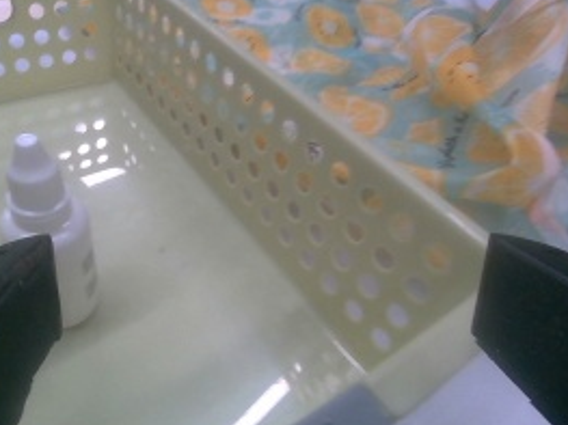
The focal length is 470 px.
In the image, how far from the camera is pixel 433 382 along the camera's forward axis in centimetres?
10.7

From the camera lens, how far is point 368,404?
0.324 feet

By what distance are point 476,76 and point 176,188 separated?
15.2cm

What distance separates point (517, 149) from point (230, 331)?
0.130m

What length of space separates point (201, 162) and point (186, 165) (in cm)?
1.5

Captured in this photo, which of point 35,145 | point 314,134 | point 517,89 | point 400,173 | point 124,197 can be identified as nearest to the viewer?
point 35,145

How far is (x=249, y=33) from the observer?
1.256 ft

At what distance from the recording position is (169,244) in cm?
22.2

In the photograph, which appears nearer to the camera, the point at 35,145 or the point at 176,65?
the point at 35,145

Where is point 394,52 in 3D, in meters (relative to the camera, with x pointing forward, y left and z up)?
(0.420, -0.092, 0.136)

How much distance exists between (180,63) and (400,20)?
293 millimetres

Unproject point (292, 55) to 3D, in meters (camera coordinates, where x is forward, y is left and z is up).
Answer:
(0.385, -0.006, 0.127)

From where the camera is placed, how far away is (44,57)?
27.8 cm

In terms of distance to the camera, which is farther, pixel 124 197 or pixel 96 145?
pixel 96 145

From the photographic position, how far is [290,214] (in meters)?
0.206

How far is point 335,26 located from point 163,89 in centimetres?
22.1

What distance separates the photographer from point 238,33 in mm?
380

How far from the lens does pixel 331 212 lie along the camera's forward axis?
188mm

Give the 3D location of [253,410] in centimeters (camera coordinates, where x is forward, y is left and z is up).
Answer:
(17.7, 1.2, -7.6)

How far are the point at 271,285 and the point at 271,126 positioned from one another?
72 mm

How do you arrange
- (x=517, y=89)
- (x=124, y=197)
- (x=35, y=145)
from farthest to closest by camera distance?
(x=124, y=197), (x=517, y=89), (x=35, y=145)

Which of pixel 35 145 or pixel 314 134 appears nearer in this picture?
pixel 35 145

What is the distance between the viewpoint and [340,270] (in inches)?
7.56
